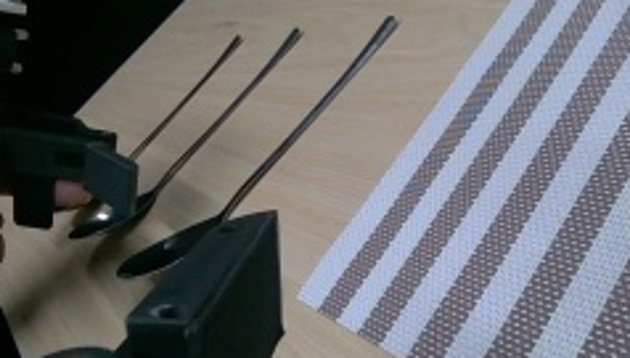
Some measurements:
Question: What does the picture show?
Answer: Dark gripper fingers reach toward long-handled metal spoons lying next to a striped placemat.

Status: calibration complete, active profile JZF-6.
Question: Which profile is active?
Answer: JZF-6

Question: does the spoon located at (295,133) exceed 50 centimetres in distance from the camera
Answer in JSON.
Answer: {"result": false}

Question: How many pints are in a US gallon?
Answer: 8 pints

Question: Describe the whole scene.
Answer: Three long-handled metal spoons lie side by side on a wood-look surface. A woven placemat with white and brownish stripes is on the right. Black gripper parts are in the lower left, with a bit of a person's finger visible behind one of them.

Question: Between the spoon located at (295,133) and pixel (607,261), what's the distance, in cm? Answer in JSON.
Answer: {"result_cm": 18.2}

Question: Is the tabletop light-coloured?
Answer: Yes, it is.

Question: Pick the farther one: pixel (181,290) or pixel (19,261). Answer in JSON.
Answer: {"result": "pixel (19,261)"}

